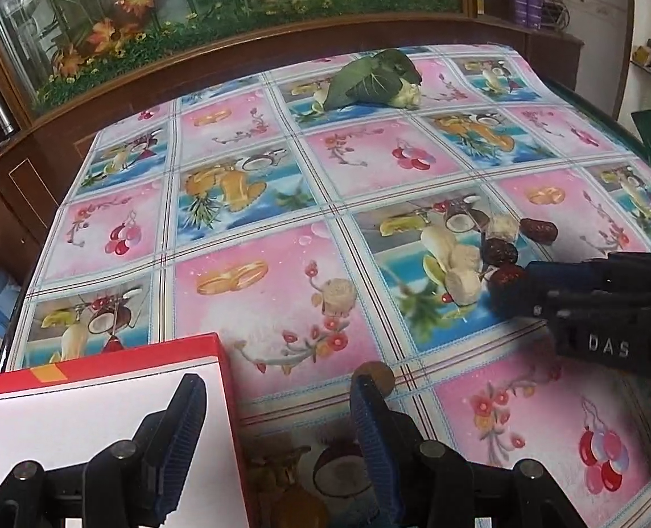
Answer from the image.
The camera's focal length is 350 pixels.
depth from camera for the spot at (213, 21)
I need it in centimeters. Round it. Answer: 98
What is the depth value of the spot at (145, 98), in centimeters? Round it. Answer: 102
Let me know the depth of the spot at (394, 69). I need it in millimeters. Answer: 383
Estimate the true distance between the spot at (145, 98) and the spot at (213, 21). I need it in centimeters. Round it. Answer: 37
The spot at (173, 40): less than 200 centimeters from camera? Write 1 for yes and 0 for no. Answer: 1
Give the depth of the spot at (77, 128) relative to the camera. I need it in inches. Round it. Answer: 39
